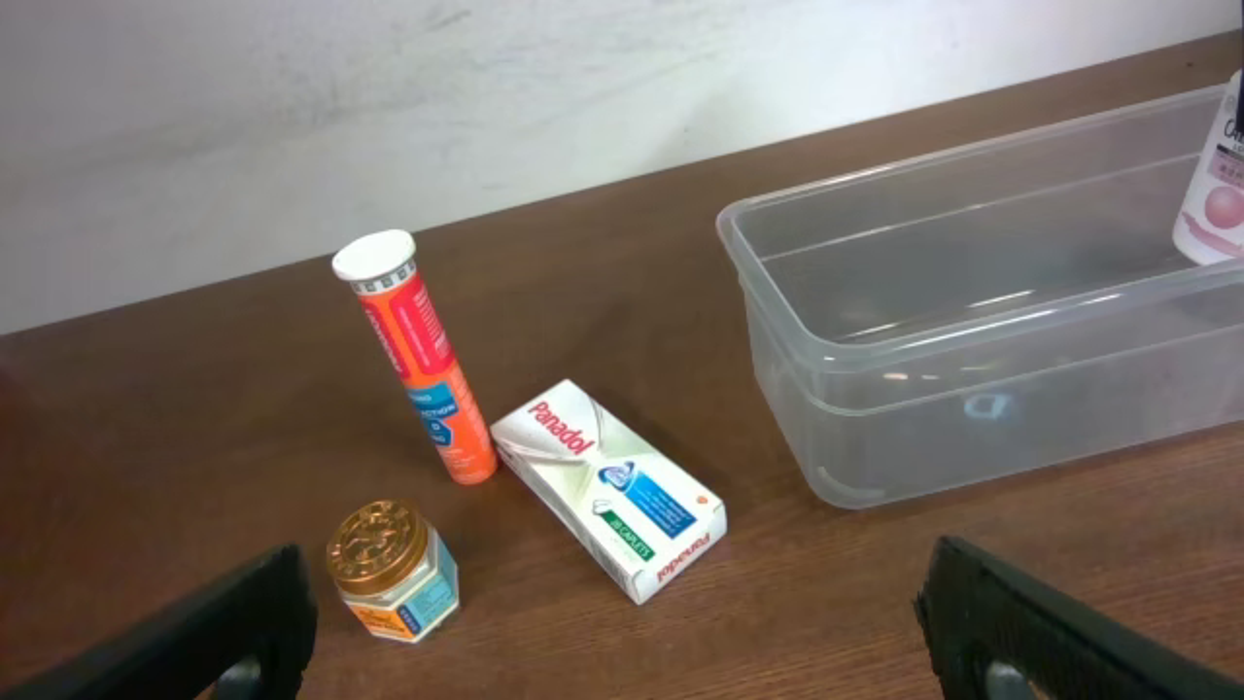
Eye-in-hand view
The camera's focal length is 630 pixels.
Would cropping away the left half of the photo leave the slim orange tube in it?
=> No.
Pulling the slim orange tube toward the side edge of the photo it's closest to: right or left?
=> Left.
